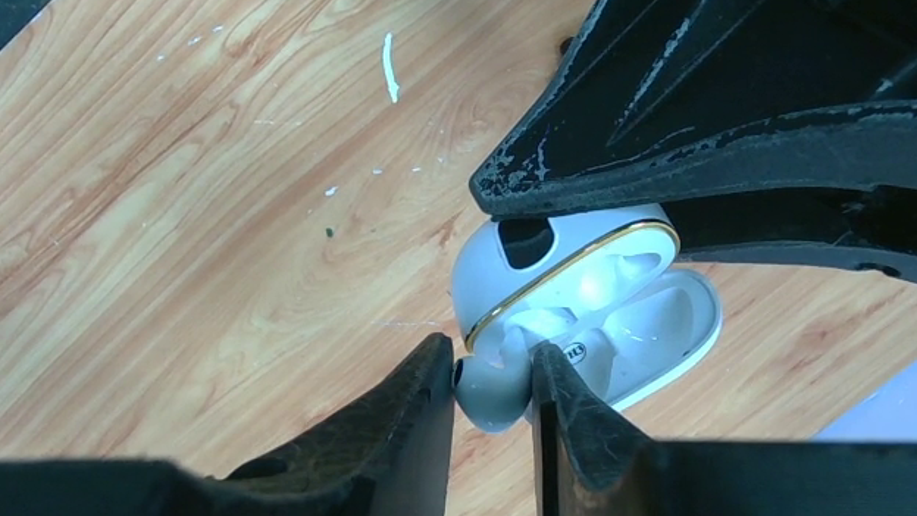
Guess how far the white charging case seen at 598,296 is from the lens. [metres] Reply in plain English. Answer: Close to 0.14 meters.
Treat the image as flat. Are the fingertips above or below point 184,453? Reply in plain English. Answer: In the image, the fingertips are above point 184,453.
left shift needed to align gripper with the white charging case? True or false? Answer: false
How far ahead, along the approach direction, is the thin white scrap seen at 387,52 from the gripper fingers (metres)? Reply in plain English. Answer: Roughly 0.20 meters.
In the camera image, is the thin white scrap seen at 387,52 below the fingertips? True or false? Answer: False.
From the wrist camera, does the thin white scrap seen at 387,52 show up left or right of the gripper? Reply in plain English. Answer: Easy: left.
